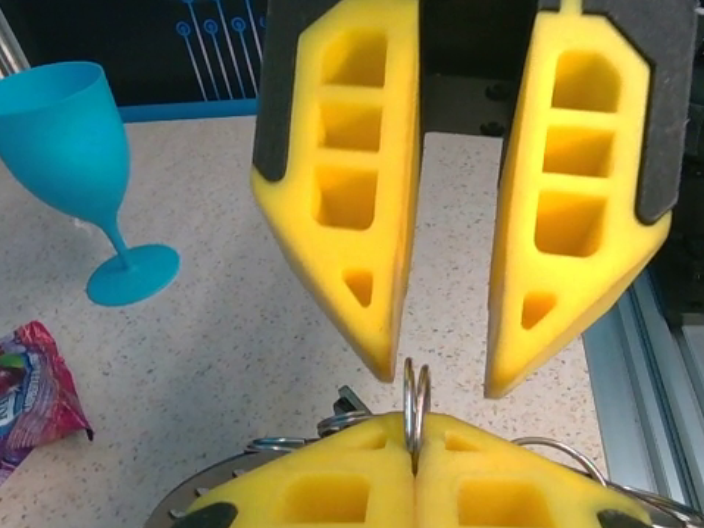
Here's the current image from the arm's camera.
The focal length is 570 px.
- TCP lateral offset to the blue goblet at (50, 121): 22.5 cm left
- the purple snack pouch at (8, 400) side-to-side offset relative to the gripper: 23.0 cm left
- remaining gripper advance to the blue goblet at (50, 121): 26.9 cm
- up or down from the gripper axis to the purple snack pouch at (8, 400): down
